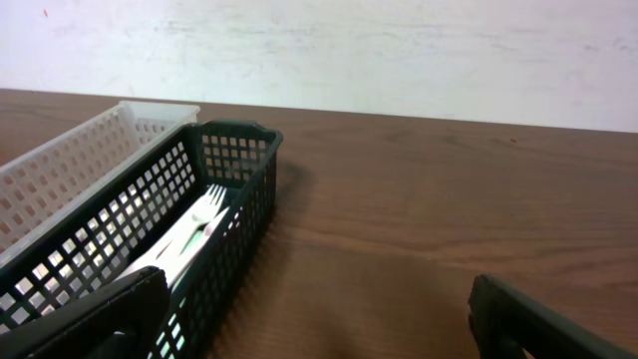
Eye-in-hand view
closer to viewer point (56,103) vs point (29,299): Point (29,299).
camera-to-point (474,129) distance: 54.7cm.
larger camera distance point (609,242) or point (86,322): Point (609,242).
